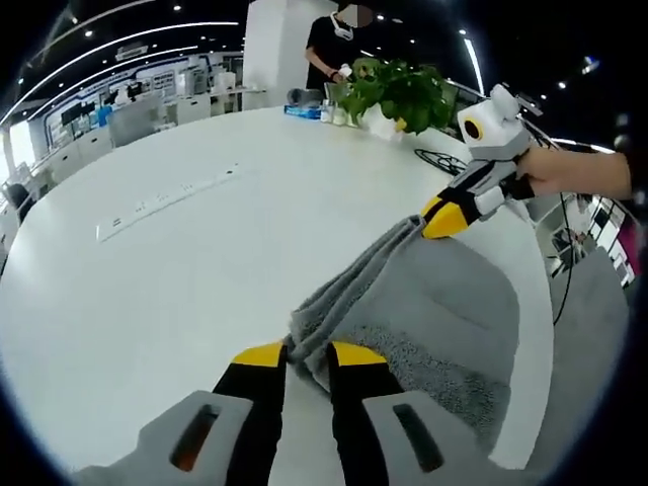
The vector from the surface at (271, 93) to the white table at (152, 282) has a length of 3.158 m.
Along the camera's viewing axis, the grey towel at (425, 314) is 0.138 m out.
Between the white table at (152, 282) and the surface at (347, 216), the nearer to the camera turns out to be the white table at (152, 282).
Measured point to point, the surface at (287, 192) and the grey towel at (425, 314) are 0.231 m apart.
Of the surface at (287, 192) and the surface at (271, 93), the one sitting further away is the surface at (271, 93).
